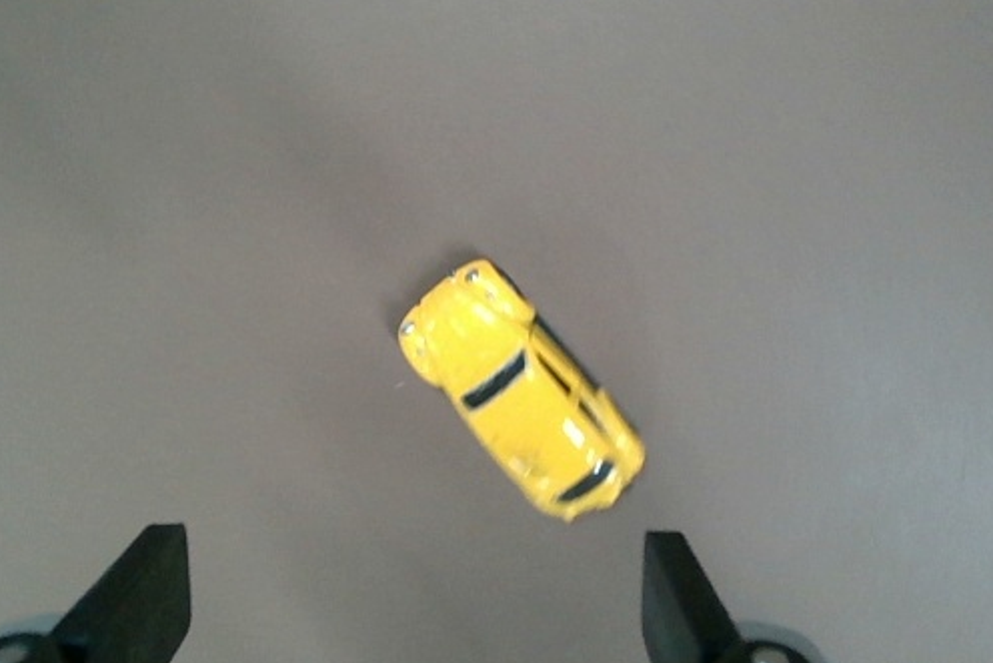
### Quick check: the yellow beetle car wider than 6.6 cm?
No.

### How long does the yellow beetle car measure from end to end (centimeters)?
Measured along its longest side, the yellow beetle car is about 10.2 cm.

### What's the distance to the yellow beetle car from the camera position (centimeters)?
The depth at the yellow beetle car is 27.3 cm.

